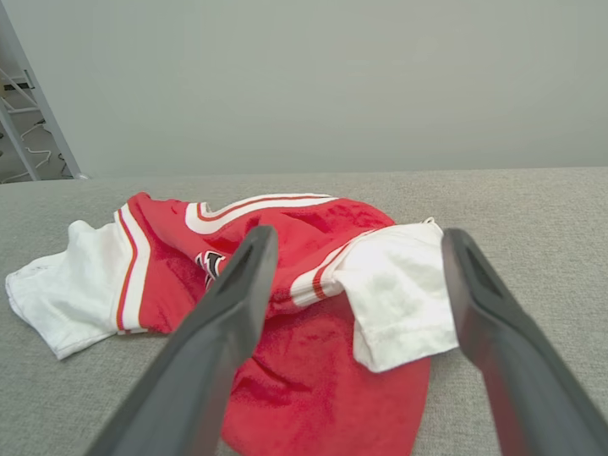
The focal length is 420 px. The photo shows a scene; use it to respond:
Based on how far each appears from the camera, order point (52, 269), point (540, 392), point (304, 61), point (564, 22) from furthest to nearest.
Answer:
point (304, 61) → point (564, 22) → point (52, 269) → point (540, 392)

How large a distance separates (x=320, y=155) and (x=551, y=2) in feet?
1.26

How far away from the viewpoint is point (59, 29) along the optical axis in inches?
27.24

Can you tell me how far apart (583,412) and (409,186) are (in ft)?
1.17

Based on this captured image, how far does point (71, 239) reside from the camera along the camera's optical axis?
352 mm

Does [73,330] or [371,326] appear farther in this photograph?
[73,330]

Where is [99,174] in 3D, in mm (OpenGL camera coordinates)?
(-407, 108, -865)

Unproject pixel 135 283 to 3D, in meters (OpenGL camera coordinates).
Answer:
(-0.114, -0.038, -0.299)

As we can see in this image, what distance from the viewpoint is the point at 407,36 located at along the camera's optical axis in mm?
533

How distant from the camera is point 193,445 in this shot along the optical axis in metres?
0.07

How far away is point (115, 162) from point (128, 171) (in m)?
0.03

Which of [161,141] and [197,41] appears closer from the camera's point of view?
[197,41]

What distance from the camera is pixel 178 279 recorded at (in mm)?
298

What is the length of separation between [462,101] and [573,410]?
1.883 ft

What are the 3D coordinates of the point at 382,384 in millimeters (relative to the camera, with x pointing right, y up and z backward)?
(34, -67, -181)

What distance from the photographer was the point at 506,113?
1.811 ft

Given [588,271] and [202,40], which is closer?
[588,271]

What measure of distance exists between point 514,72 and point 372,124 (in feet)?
0.69

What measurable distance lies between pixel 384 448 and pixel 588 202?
11.12 inches

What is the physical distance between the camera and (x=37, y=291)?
31.1 cm

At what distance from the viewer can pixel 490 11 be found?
48.5 centimetres

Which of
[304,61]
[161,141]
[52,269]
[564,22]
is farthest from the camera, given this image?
[161,141]

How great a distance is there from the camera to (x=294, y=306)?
18.6 centimetres
